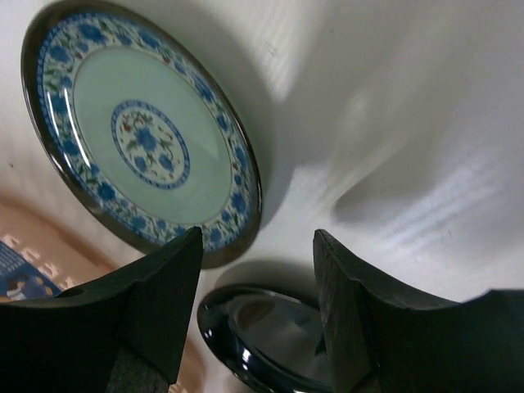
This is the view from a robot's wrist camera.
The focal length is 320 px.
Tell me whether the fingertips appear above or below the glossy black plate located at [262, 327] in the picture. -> Above
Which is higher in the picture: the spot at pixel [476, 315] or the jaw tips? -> The jaw tips
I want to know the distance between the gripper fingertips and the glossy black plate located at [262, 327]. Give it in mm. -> Roughly 116mm
